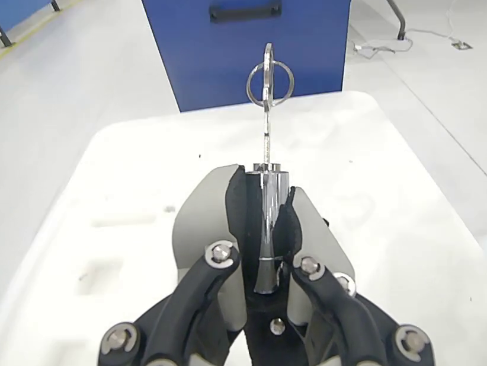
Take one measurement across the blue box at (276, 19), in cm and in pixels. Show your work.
True span ≈ 39.9 cm
Edge pixels: (154, 36), (348, 10)
Span in the image = √((348 - 154)² + (36 - 10)²) = 196 px
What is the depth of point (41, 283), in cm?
32.0
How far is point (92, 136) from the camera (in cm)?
167.6
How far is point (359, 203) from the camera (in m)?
0.401
